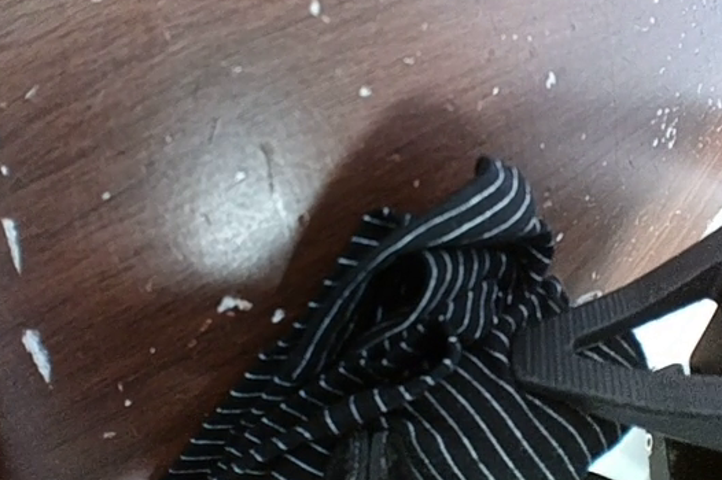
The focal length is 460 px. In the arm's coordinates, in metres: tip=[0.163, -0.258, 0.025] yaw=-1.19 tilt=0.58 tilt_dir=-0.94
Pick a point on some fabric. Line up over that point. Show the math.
Fabric: pixel (385, 417)
Spot straight below the gripper: (324, 400)
Offset right in the image ≈ 0.004 m
Offset up in the image ≈ 0.009 m (measured parallel to the ground, though from here the point appears below the landing spot)
Image right, in the arm's axes = (cos(yaw), sin(yaw)) = (cos(-1.19), sin(-1.19)) = (0.372, -0.928)
Image up, in the arm's axes = (-sin(yaw), cos(yaw)) = (0.928, 0.372)
Move = offset right · image right + offset up · image up = 0.004 · (0.372, -0.928) + 0.009 · (0.928, 0.372) = (0.010, 0.000) m
Target = tip + move = (0.163, -0.258) + (0.010, 0.000) = (0.173, -0.258) m
Distance to move = √(0.010² + 0.000²) = 0.010 m
Already lined up (within 0.02 m)? 0.010 < 0.02, so yes
